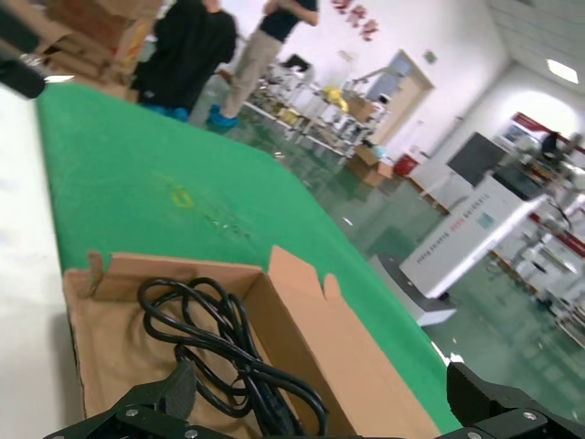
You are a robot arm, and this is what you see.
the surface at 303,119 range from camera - 4.68 meters.
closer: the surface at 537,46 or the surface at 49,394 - The surface at 49,394.
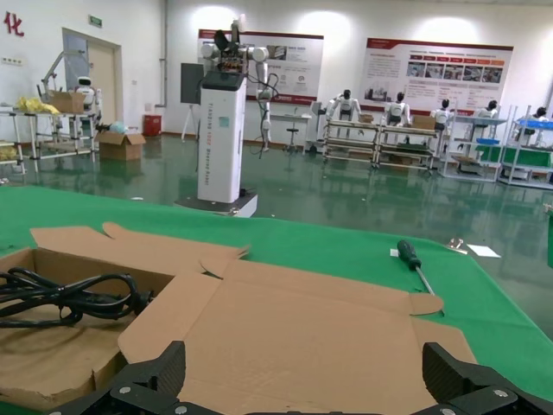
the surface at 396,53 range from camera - 6.27 meters.
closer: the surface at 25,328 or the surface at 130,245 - The surface at 25,328.
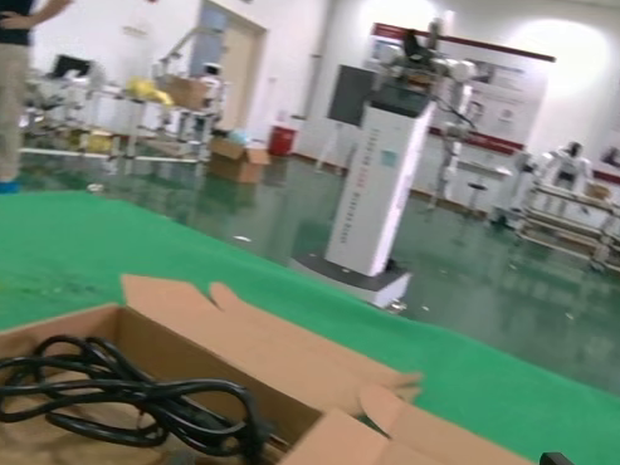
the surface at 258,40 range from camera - 7.02 meters.
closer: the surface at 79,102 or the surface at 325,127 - The surface at 79,102.
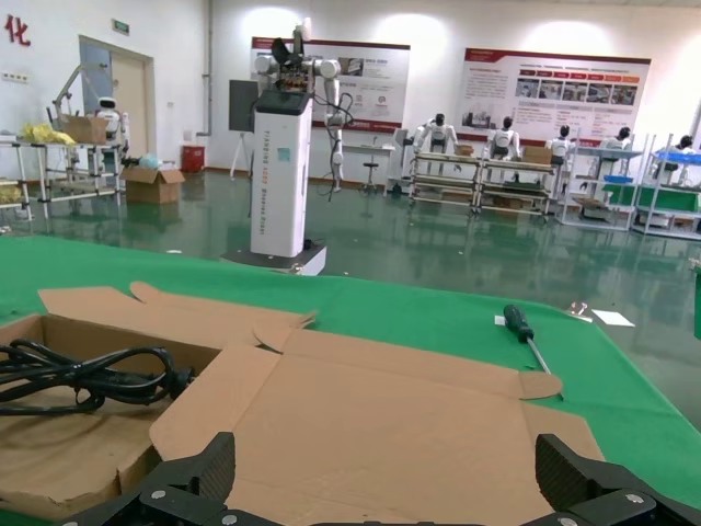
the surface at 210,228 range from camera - 4.22 meters.
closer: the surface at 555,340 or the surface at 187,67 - The surface at 555,340.
